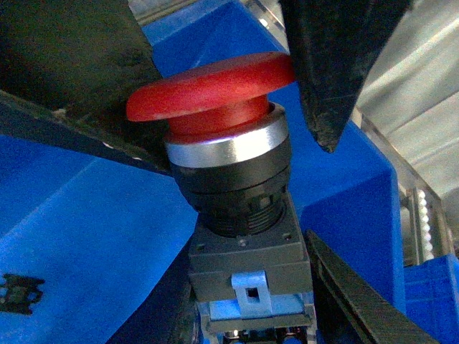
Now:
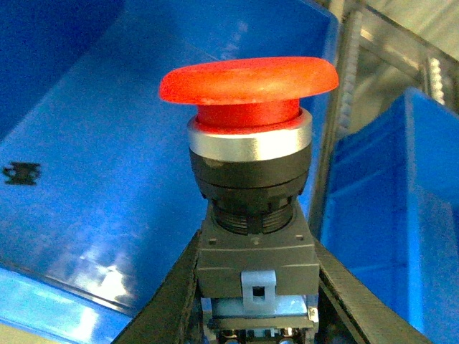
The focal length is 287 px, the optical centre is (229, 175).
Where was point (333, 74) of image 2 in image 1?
moved
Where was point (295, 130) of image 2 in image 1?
moved
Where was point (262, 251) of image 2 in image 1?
moved
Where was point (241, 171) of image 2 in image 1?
moved
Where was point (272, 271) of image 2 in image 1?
moved
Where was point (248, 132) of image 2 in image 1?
moved
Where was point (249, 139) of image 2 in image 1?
moved
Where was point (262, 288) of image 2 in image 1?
moved
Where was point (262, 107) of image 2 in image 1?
moved
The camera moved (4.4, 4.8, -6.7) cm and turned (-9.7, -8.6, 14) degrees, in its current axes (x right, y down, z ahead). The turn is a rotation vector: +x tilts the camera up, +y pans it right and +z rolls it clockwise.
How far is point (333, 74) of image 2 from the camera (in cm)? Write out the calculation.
Match in image 1: it moved, so can't triangulate
Estimated depth: about 6.8 cm
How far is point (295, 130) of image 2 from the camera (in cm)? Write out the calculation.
Match in image 1: it moved, so can't triangulate
Estimated depth: about 6.6 cm
